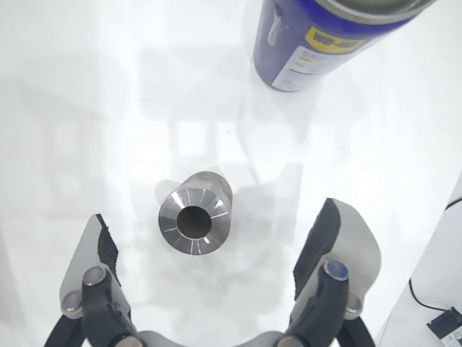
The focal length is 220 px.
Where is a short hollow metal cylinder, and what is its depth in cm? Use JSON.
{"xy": [194, 223], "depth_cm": 12.0}
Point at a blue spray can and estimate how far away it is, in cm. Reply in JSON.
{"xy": [322, 19], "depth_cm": 5.2}
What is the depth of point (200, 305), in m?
0.195
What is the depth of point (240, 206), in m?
0.161
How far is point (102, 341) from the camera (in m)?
0.064
